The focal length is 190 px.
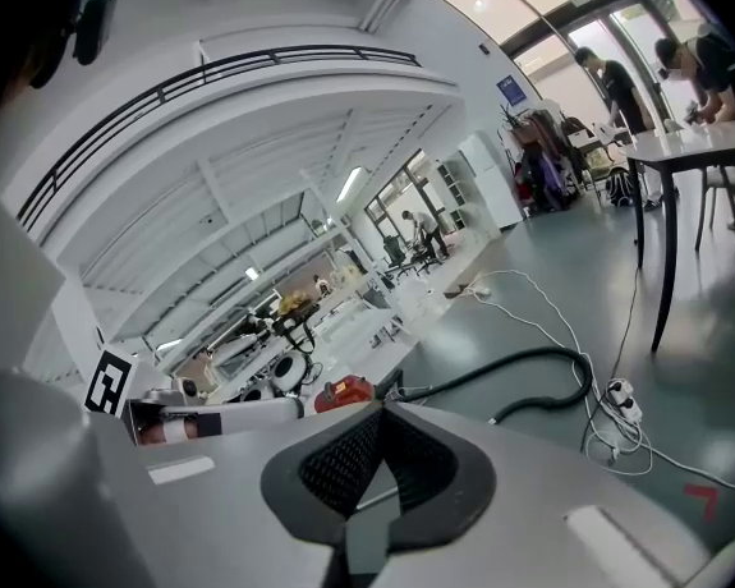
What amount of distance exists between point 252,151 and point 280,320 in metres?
2.058

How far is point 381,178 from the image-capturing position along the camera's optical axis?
5359mm

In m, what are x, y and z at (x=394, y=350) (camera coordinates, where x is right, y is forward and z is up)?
(0.329, 2.313, -0.707)

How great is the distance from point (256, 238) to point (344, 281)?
961 millimetres

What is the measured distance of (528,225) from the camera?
7.602 ft

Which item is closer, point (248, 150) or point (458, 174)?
point (248, 150)

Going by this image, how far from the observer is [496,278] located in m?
1.716

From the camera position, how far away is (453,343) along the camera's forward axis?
1343mm

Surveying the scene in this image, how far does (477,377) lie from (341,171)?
13.316 ft

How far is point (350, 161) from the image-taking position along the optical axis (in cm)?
371.6

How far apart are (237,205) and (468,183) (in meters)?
4.017

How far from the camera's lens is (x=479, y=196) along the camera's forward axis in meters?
3.144

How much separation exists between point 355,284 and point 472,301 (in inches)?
42.94

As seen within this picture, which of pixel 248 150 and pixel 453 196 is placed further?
pixel 453 196

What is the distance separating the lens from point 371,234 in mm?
6397

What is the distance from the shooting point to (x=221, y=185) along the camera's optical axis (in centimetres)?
196.9

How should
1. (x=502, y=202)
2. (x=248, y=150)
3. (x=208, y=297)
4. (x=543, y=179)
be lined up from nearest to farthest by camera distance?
(x=248, y=150) < (x=543, y=179) < (x=502, y=202) < (x=208, y=297)

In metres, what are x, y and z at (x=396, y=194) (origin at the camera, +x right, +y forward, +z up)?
(0.878, 5.635, 3.097)

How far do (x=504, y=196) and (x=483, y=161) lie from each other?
0.728 meters

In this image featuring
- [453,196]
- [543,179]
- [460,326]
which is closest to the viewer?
[460,326]

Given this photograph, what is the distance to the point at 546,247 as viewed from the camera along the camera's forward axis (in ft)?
5.030

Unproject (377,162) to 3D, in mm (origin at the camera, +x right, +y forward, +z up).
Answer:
(222, 4581, 3460)

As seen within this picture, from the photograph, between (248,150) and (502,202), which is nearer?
(248,150)
